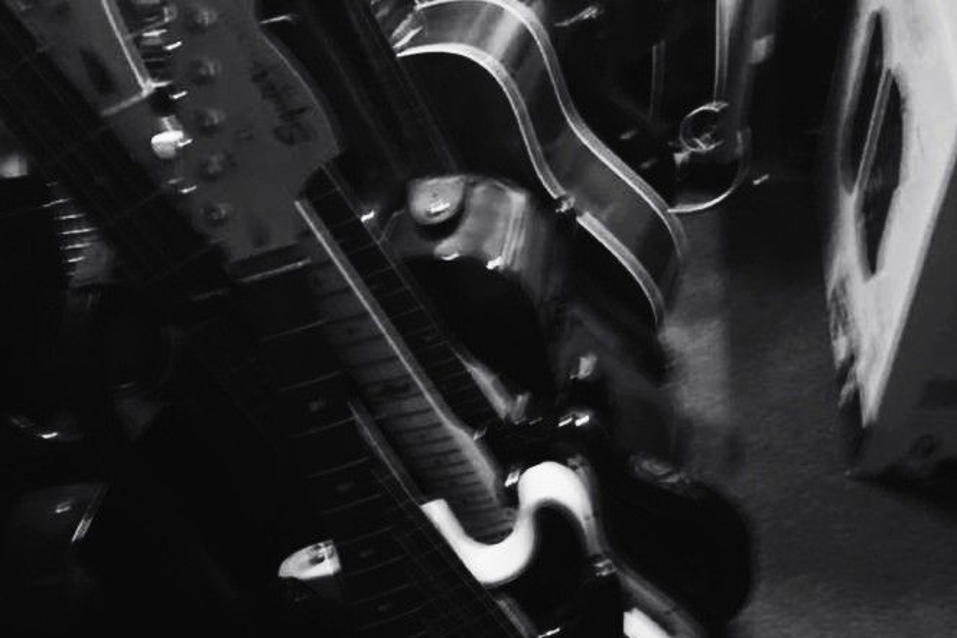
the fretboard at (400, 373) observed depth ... 142 centimeters
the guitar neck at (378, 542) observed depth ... 133 centimeters
